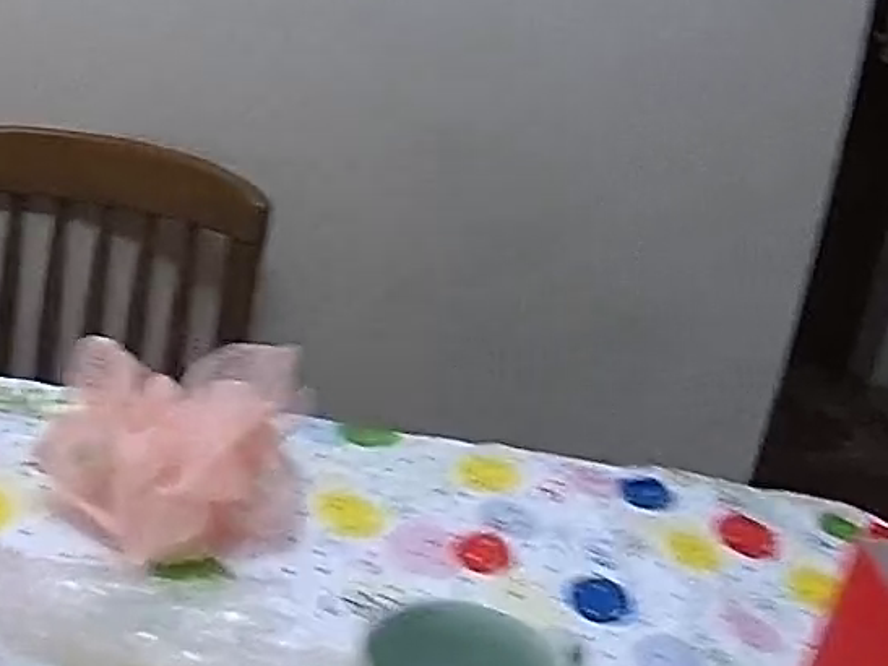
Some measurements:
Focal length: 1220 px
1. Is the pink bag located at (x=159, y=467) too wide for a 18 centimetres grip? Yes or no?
No.
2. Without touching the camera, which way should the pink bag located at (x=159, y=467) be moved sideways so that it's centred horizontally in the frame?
Right.
